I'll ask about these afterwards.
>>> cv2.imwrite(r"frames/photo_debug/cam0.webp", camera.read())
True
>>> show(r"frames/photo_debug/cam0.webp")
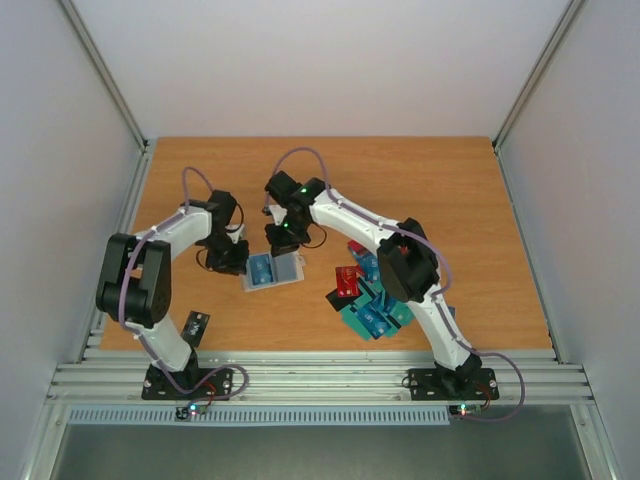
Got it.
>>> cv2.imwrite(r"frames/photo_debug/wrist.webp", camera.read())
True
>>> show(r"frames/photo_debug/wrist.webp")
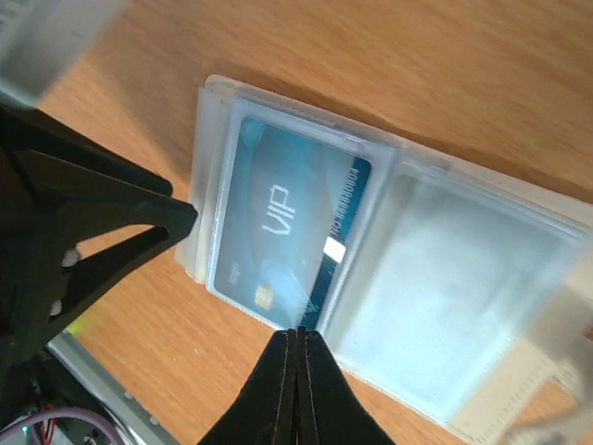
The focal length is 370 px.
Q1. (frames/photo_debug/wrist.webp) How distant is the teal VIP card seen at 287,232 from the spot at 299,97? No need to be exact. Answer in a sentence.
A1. A straight line from the spot at 299,97 to the teal VIP card seen at 287,232 would be 5 centimetres long.

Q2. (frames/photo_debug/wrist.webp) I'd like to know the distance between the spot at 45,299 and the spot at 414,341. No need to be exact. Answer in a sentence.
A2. The distance from the spot at 45,299 to the spot at 414,341 is 13 centimetres.

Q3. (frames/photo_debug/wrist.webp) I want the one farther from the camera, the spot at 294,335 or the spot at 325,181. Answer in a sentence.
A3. As for the spot at 294,335 and the spot at 325,181, the farther away is the spot at 325,181.

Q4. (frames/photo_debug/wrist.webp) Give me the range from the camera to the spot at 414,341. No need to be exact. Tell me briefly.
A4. The camera depth at the spot at 414,341 is 14 centimetres.

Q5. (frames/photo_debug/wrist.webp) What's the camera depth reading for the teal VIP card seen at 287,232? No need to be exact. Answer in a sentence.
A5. The camera sees the teal VIP card seen at 287,232 at a depth of 15 centimetres.

